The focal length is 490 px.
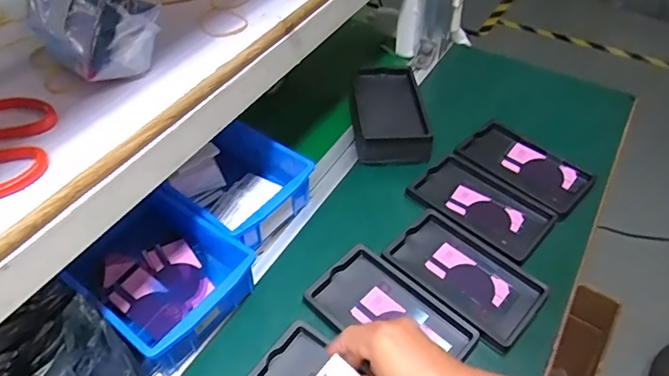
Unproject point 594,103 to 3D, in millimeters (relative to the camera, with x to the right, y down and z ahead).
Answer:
(423, -138, 805)

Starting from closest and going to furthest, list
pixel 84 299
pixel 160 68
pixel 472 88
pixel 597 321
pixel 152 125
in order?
1. pixel 152 125
2. pixel 160 68
3. pixel 84 299
4. pixel 472 88
5. pixel 597 321

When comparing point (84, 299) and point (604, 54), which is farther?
point (604, 54)

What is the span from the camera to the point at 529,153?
65.4cm

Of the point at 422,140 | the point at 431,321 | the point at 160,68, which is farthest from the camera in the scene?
the point at 422,140

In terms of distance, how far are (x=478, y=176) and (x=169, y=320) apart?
16.02 inches

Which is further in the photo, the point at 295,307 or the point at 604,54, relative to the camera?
the point at 604,54

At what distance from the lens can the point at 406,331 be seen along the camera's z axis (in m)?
0.396

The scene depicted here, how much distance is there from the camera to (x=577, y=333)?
1057 mm

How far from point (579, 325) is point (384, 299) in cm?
72.0

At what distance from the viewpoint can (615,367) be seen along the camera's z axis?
4.572ft

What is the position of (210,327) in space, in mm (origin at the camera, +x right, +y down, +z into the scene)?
(-123, 138, 490)

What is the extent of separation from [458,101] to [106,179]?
0.707m

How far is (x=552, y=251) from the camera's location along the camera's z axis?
2.679 feet

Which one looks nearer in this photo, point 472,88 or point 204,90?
point 204,90

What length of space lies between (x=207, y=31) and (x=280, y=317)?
0.972ft

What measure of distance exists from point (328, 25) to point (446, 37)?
35.9cm

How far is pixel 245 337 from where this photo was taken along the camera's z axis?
52.1 centimetres

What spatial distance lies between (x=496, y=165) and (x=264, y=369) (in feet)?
1.293

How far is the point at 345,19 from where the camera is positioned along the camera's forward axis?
550 mm

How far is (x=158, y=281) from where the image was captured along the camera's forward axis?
19.81 inches

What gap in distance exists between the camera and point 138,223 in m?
0.579

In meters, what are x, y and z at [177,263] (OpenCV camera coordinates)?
(-0.166, 0.080, 0.520)
